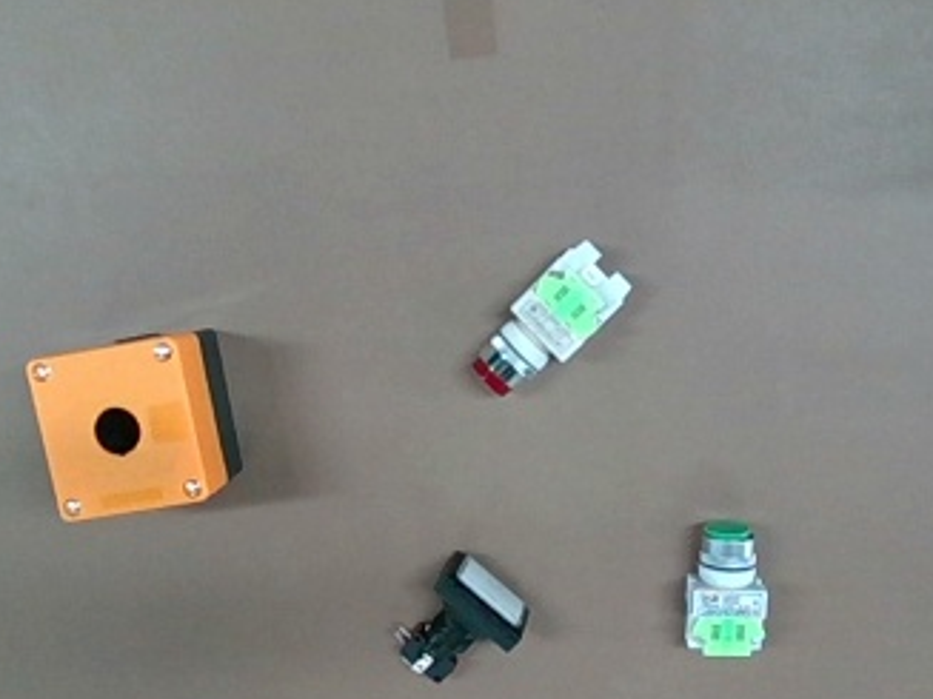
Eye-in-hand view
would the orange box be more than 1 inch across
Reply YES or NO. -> YES
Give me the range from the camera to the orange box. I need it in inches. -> 20.2 inches
